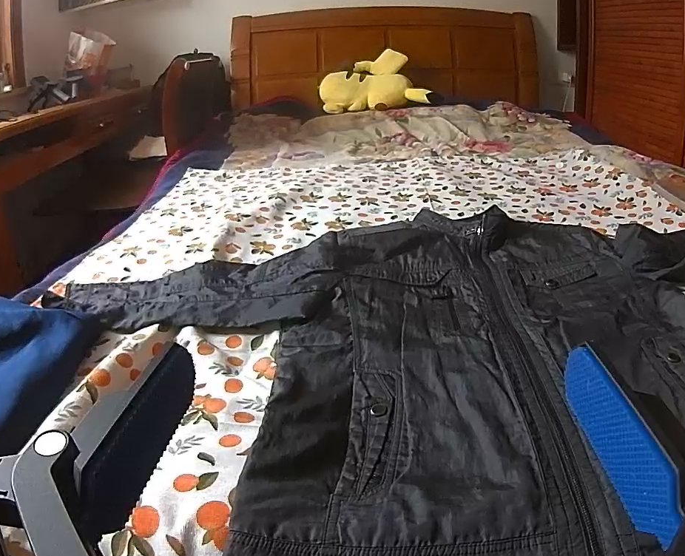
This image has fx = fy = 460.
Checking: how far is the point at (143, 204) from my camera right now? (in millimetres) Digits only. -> 1175
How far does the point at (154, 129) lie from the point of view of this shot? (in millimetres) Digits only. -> 1953
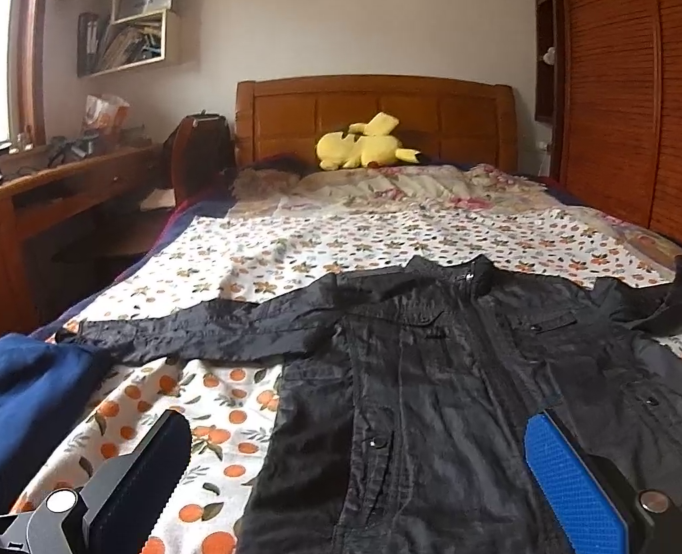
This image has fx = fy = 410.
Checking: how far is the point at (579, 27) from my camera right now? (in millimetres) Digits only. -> 1362
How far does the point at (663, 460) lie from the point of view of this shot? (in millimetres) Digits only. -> 268
